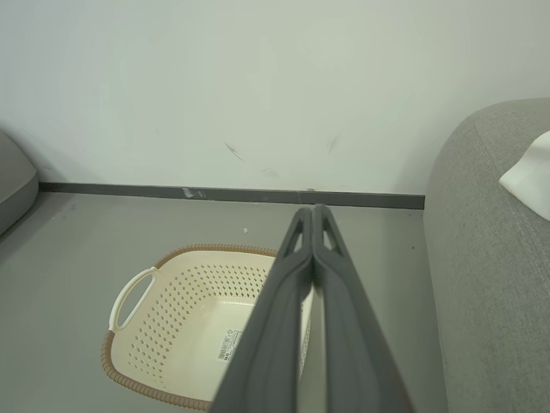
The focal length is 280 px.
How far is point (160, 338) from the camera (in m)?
0.483
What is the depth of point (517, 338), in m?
0.203
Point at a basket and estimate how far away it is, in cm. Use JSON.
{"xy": [168, 349], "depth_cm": 49.6}
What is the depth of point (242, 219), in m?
0.769
